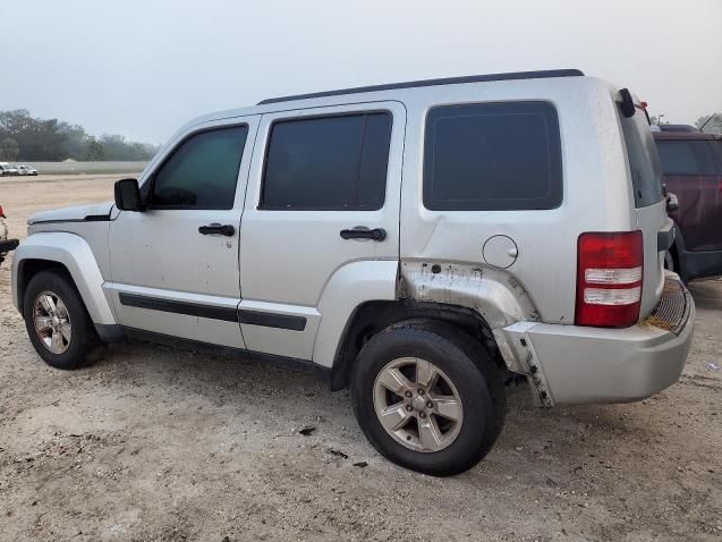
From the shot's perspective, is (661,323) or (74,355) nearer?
(661,323)

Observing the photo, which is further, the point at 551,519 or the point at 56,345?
the point at 56,345

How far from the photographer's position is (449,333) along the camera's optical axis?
9.06 ft

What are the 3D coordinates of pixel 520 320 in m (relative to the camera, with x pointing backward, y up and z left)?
(-2.58, -0.22, -0.71)

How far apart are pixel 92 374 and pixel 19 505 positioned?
5.47 feet

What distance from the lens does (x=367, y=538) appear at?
243 cm

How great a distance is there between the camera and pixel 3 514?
2.61 meters

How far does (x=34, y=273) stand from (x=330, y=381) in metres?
2.80

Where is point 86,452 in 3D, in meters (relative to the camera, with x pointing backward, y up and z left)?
(-3.14, -0.99, 1.49)

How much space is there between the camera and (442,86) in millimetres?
2842

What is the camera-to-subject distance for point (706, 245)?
18.4ft

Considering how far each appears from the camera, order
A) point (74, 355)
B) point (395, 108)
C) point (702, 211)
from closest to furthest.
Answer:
point (395, 108) < point (74, 355) < point (702, 211)

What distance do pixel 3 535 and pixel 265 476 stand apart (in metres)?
1.14

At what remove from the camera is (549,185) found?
251 centimetres

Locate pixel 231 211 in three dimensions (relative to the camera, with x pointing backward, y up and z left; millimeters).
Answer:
(-3361, 346, 750)

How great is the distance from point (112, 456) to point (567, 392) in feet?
7.72

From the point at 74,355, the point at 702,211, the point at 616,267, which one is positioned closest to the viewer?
the point at 616,267

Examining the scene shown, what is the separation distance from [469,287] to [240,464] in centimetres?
150

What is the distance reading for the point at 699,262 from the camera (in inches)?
219

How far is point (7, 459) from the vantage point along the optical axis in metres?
3.08

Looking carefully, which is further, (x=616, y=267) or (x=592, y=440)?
(x=592, y=440)

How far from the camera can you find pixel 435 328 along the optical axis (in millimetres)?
2789

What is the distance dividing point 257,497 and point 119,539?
1.99 ft
